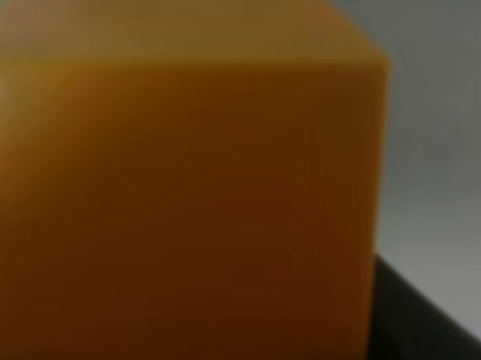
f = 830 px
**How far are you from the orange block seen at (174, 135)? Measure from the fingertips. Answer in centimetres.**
4.1cm

